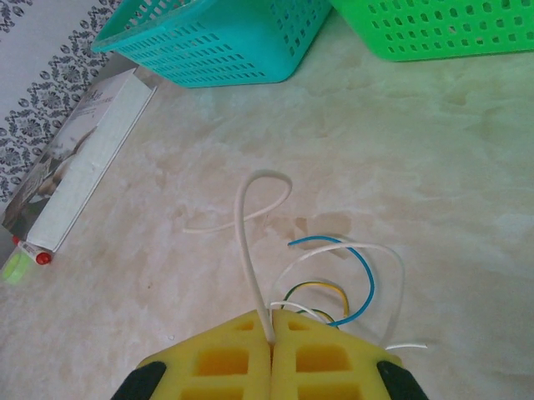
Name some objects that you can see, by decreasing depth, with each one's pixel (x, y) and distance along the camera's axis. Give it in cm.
1. green tape roll: [16, 267]; 43.7 cm
2. red white marker: [39, 256]; 39.8 cm
3. turquoise plastic basket: [189, 43]; 27.2 cm
4. green plastic basket: [403, 30]; 18.7 cm
5. yellow green wire: [342, 293]; 17.1 cm
6. blue wire: [350, 318]; 16.0 cm

